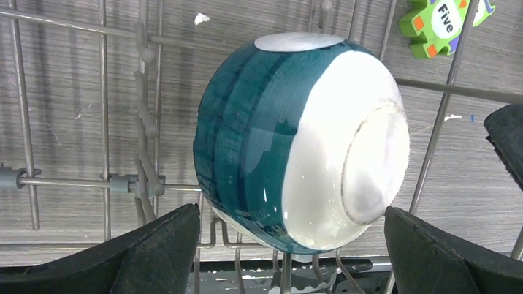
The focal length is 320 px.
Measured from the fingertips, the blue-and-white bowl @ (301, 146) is 0.044 metres away.
